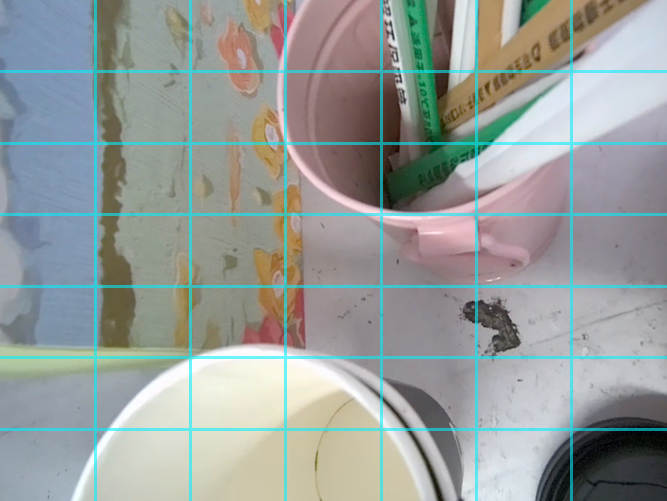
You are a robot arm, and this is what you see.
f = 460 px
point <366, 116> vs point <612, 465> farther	point <366, 116>
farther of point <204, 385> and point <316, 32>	point <316, 32>
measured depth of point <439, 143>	17.6 cm
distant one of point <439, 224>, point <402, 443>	point <439, 224>
